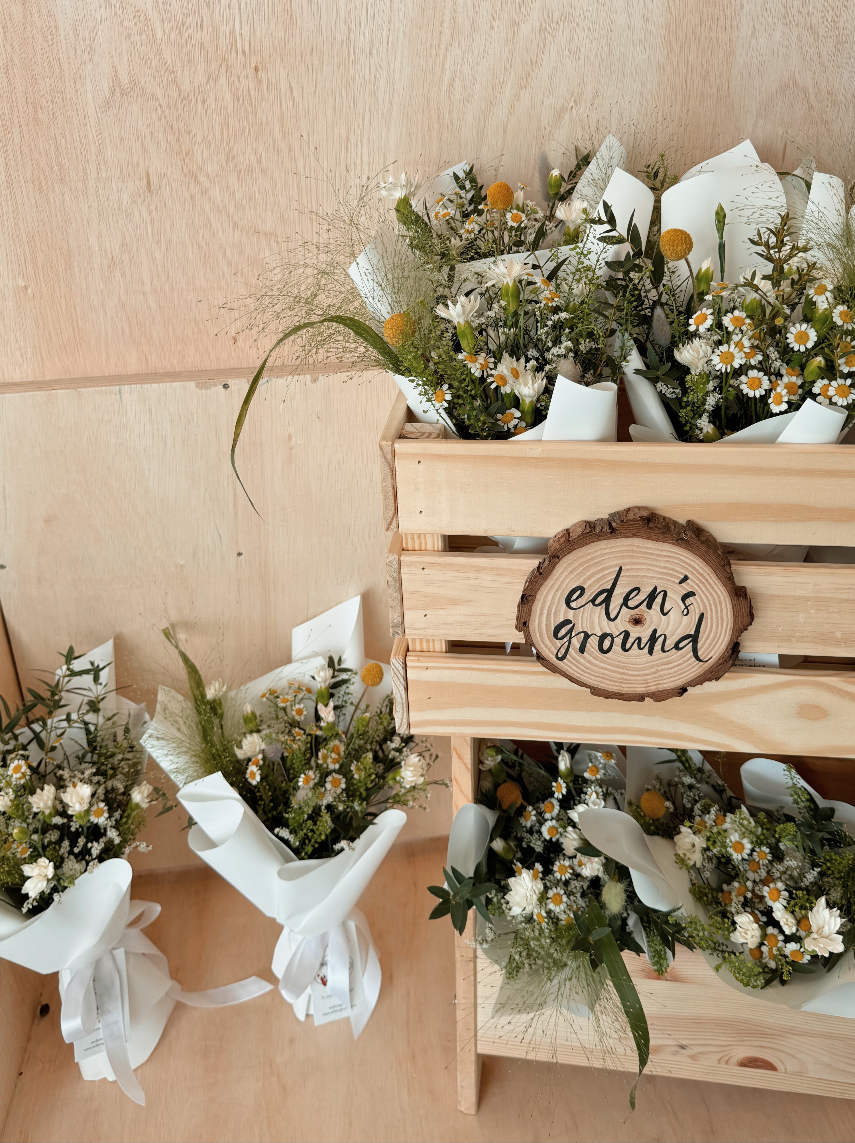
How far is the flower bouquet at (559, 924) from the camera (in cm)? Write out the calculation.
Opposite edges: (616, 747), (513, 1011)
Physical size ≈ 31.0 cm
Size in the image = √((616 − 513)² + (1011 − 747)²) = 283 px
Focal length ≈ 810 px
Distance from the camera = focal length × physical size / size in the image = 810 × 31.0 / 283 = 88.7 cm
